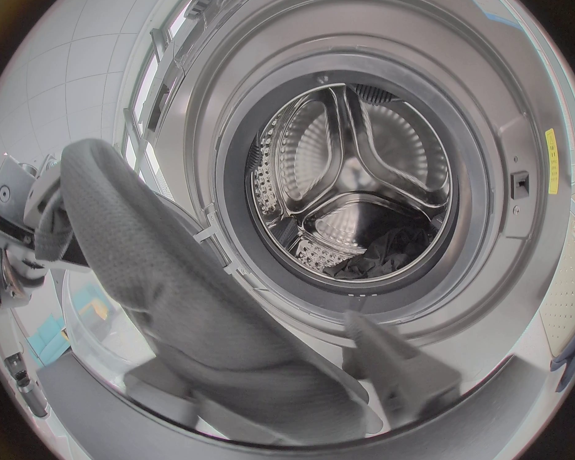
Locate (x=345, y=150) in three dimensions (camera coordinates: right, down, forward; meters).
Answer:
(0.140, -0.191, 0.347)

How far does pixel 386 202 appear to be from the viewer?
36.3 centimetres

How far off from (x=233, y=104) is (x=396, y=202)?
1.316 feet

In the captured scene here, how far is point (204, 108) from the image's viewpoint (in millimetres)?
159

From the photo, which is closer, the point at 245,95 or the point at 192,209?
the point at 245,95

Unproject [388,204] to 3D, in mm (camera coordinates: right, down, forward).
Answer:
(258, -64, 363)

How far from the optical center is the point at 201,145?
0.632 feet

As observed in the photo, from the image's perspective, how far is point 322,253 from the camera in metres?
0.49

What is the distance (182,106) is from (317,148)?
33.0 centimetres

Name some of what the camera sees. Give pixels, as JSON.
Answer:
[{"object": "cloth", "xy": [176, 289]}]

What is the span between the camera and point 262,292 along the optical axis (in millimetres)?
298

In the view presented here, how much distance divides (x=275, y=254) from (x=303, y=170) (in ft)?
0.91

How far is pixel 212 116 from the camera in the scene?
6.41 inches

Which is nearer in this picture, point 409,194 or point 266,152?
point 409,194

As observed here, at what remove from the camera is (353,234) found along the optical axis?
1.522ft

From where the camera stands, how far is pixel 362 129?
1.029 ft

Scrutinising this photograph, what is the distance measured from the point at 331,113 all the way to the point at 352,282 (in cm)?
39.1

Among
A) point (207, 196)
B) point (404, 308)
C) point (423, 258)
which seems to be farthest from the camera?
point (207, 196)
